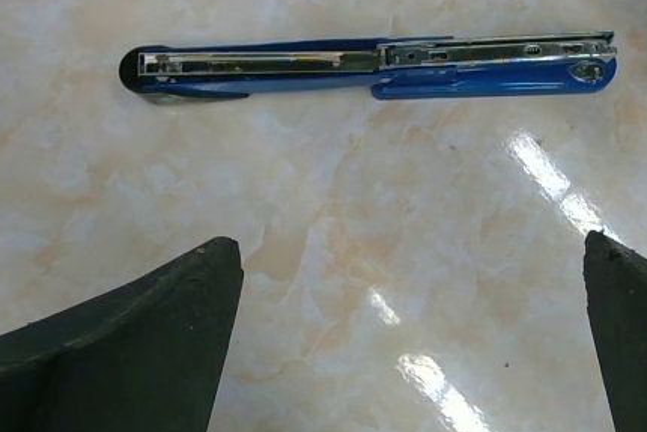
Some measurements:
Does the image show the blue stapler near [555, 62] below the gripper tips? No.
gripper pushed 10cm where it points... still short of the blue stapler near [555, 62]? yes
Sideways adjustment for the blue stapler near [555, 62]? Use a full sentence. The horizontal offset in the image from the tool tip to the blue stapler near [555, 62] is 86mm right.
